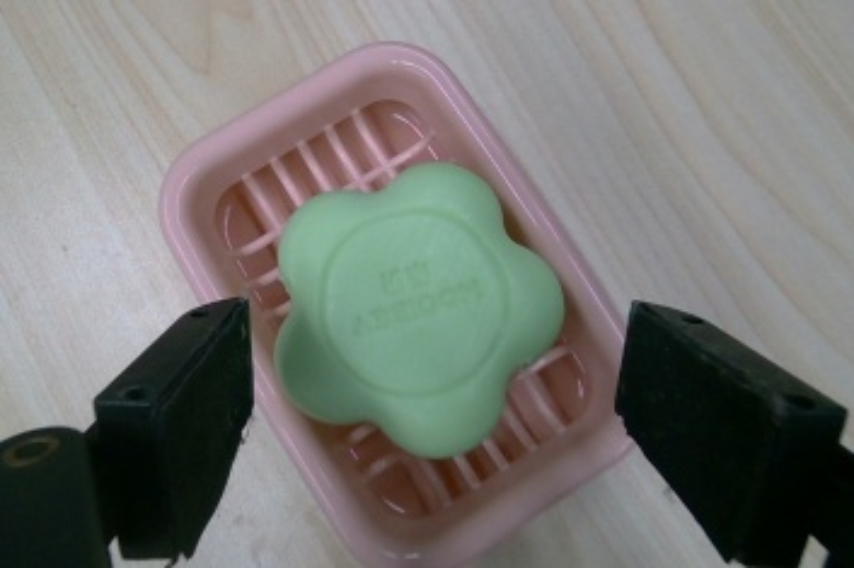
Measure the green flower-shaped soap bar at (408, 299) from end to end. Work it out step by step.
True size ≈ 6.2 cm
Edge pixels: (279, 253), (545, 349)
Size in pixels = √((545 - 279)² + (349 - 253)²) = 283 px
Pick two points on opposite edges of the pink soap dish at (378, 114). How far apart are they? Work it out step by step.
True size ≈ 12.0 cm
Edge pixels: (272, 100), (533, 512)
Size in pixels = √((533 - 272)² + (512 - 100)²) = 488 px
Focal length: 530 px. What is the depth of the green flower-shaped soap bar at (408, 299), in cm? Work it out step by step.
Depth = focal length · true size / size in pixels = 530 · 6.2 / 283 = 11.6 cm
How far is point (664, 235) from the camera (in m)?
0.163
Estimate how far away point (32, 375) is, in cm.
15.9
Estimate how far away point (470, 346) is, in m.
0.108
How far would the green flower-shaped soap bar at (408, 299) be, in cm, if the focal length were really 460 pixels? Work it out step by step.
Depth = focal length · true size / size in pixels = 460 · 6.2 / 283 = 10.1 cm
